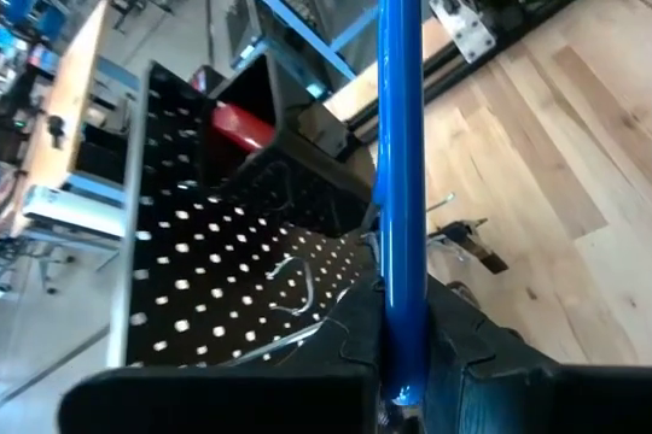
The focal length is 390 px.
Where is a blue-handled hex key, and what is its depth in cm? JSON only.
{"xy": [400, 181], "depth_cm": 8.5}
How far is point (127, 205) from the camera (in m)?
0.230
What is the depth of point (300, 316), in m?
0.310
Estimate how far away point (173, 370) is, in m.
0.035
